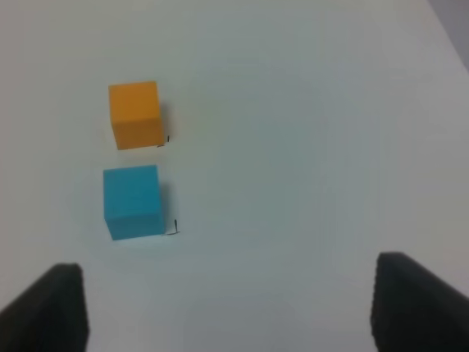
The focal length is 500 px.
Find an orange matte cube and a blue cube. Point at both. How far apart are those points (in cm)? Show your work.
Orange matte cube: at (136, 120), depth ~ 40.2 cm
Blue cube: at (133, 198), depth ~ 36.1 cm
Difference in the image plane ~ 5.9 cm
Depth difference = 40.2 - 36.1 = 4.1 cm
Distance = sqrt(difference in the image plane**2 + depth difference**2) = sqrt(5.9**2 + 4.1**2) = 7.2 cm
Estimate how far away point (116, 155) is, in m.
0.43
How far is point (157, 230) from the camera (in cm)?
38.0
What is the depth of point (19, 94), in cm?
46.8
